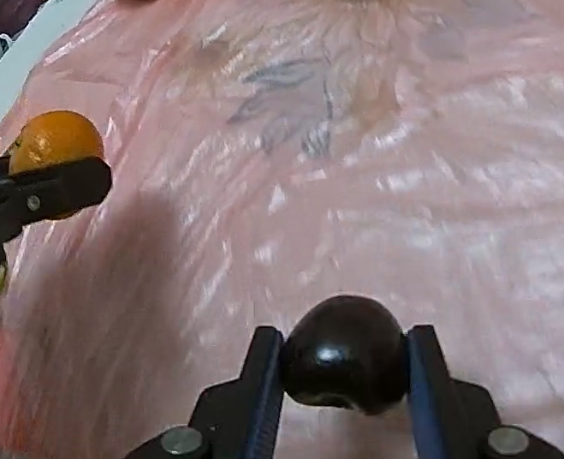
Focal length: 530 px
Tell me how much more distant the spot at pixel (430, 43) is than the small dark purple round fruit at (346, 355). In m, please. Digits only.
0.118

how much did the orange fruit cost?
i can't tell its price from the photo.

How far does the camera sit from the spot at pixel (293, 453)? In m, please. Digits only.
0.161

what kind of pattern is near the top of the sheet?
a faded greyish leaf or flower design

am i right that the spot at pixel (232, 233) is further from camera than the spot at pixel (38, 31)
(Y/N)
N

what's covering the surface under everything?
it's a shiny, wrinkled pinkish plastic sheet.

